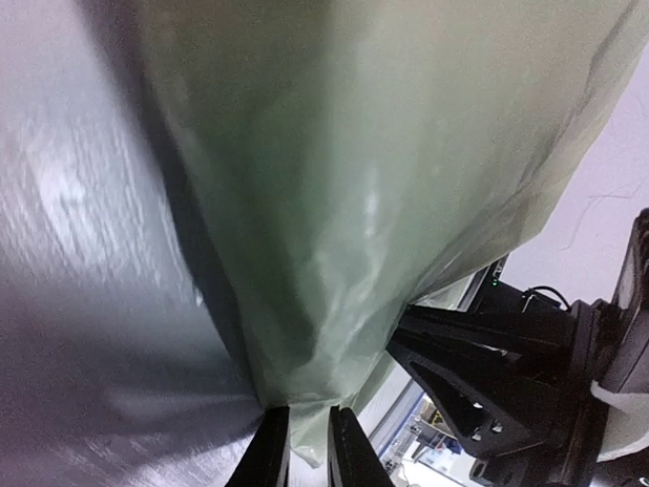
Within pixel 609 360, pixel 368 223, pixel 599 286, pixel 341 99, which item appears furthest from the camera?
pixel 599 286

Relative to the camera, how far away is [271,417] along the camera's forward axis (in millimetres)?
84

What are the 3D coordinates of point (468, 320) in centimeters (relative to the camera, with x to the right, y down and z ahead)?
(6.5, 3.5, 15.1)

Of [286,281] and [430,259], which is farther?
[430,259]

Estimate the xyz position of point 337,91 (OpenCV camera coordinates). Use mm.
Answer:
(3, -28, 62)

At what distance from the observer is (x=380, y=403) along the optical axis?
264 millimetres

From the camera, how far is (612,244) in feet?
1.672

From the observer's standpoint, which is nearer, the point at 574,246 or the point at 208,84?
the point at 208,84

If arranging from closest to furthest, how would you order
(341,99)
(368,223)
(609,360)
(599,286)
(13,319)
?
(13,319), (341,99), (368,223), (609,360), (599,286)

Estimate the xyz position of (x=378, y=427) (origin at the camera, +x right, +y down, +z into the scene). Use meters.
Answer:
(0.054, 0.180, 0.315)

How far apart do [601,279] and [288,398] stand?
714 mm

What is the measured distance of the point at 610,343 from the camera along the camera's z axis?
12.1 cm

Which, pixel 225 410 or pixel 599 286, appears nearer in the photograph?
pixel 225 410

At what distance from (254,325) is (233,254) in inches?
0.73

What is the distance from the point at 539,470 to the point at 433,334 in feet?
0.256

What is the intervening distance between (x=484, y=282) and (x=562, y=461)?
438mm

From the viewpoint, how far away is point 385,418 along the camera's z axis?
0.324m

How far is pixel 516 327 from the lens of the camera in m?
0.139

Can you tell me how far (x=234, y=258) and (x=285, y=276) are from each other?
13mm

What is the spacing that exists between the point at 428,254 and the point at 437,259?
11 mm

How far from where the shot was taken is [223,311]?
65 mm

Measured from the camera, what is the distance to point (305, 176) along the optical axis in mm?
66

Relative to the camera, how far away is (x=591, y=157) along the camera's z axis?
478mm
